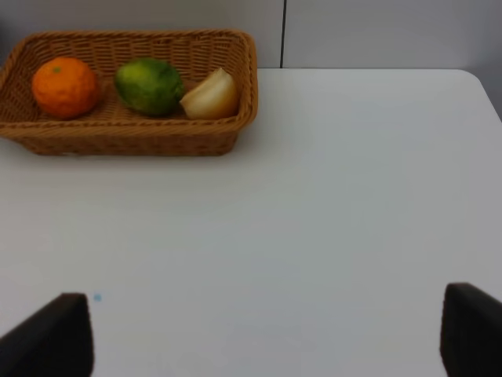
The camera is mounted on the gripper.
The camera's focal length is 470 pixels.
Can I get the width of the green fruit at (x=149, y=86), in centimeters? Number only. 7.8
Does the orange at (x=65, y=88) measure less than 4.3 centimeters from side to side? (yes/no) no
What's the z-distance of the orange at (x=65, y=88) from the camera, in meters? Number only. 0.534
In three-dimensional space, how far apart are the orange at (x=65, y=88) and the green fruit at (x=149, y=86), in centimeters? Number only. 9.3
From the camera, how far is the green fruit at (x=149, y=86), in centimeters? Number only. 53.5
